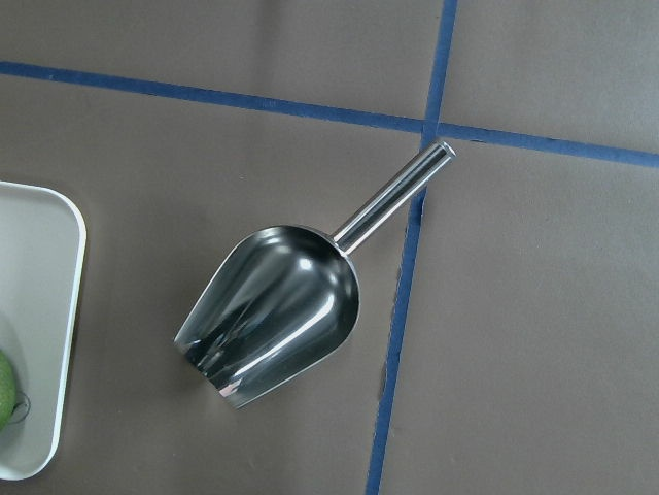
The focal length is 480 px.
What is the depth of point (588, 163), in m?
0.35
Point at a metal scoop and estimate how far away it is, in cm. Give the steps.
Location: (278, 306)
Endpoints: (207, 376), (440, 142)
Size in pixels = sqrt((440 - 207)^2 + (376 - 142)^2) = 330 px
Real size: about 23.4 cm
Distance = focal length * real size / size in pixels = 480 * 23.4 / 330 = 34.0 cm
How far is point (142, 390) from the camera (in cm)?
37.0
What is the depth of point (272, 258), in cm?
32.6
